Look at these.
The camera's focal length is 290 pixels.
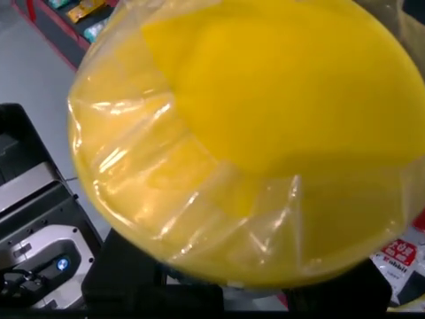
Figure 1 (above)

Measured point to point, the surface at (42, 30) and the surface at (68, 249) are 205.6 centimeters apart.
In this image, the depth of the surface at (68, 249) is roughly 45.4 centimeters.
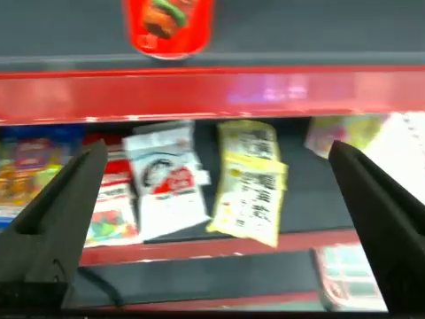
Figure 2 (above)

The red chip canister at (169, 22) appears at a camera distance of 19.6 centimeters.
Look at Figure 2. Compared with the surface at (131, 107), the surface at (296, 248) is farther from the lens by 40.3 centimeters.
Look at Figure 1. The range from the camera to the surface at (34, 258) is 43.7 centimeters.
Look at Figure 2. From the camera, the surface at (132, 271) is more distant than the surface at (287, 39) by 66.3 centimeters.
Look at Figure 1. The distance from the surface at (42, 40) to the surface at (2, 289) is 212.6 centimeters.
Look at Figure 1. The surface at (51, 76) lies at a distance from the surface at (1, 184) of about 162.3 centimeters.
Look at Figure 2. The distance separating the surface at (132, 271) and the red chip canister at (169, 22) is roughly 87.3 centimeters.
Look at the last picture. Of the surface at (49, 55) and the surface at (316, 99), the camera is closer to the surface at (49, 55).
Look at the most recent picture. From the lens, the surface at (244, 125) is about 72.7 centimeters away.
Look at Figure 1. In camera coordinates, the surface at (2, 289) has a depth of 39.4 centimeters.
